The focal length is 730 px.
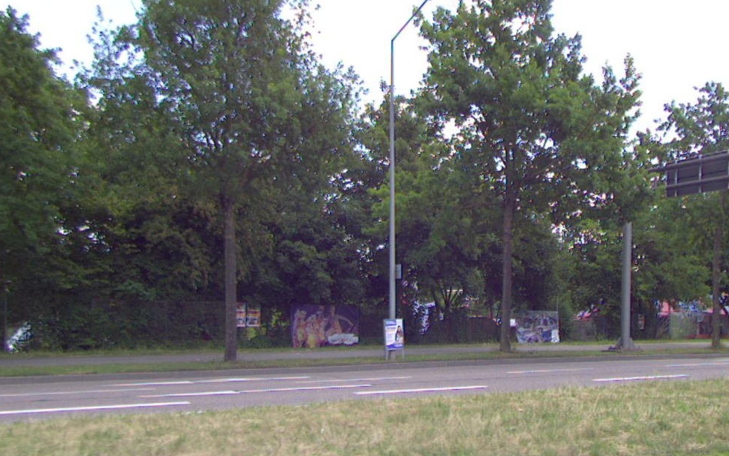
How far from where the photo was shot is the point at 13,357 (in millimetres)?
19683

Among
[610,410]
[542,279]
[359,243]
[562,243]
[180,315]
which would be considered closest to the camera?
[610,410]

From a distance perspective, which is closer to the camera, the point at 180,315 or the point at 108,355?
the point at 108,355

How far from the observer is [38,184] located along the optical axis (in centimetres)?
1837

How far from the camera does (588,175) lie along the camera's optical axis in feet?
71.9

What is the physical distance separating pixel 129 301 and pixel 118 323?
111 centimetres

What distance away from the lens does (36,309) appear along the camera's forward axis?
75.7 feet

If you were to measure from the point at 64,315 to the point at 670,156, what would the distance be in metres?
24.8

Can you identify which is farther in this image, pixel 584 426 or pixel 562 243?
pixel 562 243

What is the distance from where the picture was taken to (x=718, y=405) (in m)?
8.28

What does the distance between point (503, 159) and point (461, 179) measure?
369 centimetres

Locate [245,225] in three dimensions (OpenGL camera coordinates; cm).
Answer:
(-425, 5, -2645)

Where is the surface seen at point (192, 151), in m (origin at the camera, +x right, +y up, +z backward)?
(-4.61, 1.95, -20.18)

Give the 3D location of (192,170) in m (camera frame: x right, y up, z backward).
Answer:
(-5.30, 1.67, -22.94)

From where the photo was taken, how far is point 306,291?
28428 millimetres

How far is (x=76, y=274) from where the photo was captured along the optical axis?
78.3ft

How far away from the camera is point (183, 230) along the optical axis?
2659 cm

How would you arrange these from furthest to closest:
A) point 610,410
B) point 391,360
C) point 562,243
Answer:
point 562,243, point 391,360, point 610,410

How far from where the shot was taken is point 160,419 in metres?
7.07

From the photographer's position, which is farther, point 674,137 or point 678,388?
point 674,137

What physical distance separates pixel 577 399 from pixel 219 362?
37.4 ft

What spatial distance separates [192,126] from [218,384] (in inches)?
308

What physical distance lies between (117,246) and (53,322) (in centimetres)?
395
